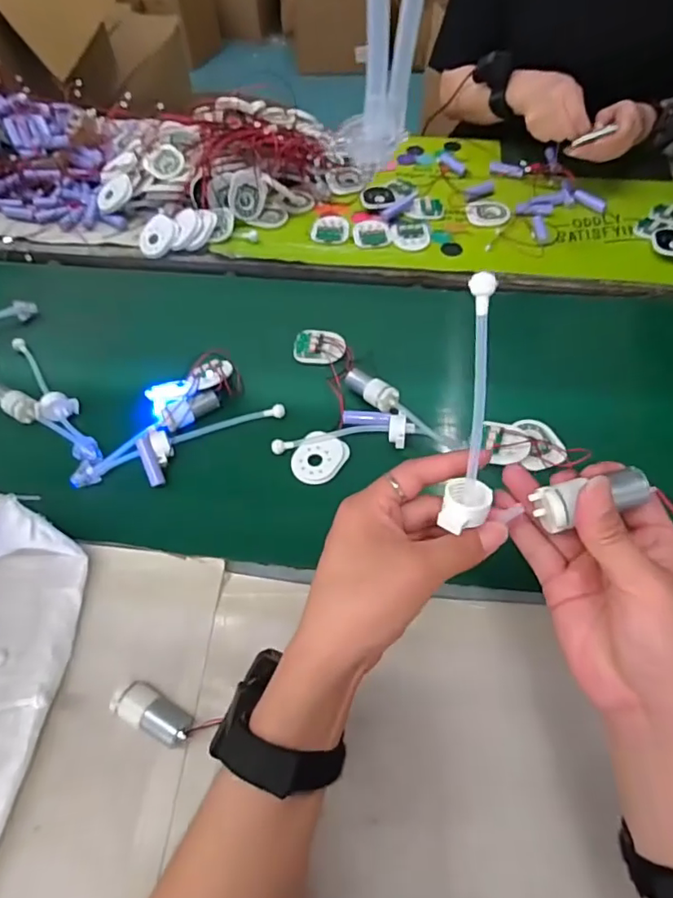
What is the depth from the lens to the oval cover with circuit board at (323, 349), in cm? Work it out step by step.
Opposite edges: (293, 347), (347, 347)
True size across the view ≈ 6.2 cm
Size in pixels = 347 − 293 = 54 px
Focal length ≈ 550 px
Depth = focal length × true size ÷ size in pixels = 550 × 6.2 ÷ 54 = 63.1 cm
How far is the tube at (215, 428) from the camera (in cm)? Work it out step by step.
Opposite edges: (153, 449), (285, 416)
True size across the view ≈ 13.9 cm
Size in pixels = √((285 − 153)² + (449 − 416)²) = 136 px
Depth = focal length × true size ÷ size in pixels = 550 × 13.9 ÷ 136 = 56.2 cm
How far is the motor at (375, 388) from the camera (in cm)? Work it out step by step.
Opposite edges: (346, 375), (398, 407)
True size across the view ≈ 6.4 cm
Size in pixels = √((398 − 346)² + (407 − 375)²) = 61 px
Depth = focal length × true size ÷ size in pixels = 550 × 6.4 ÷ 61 = 57.7 cm
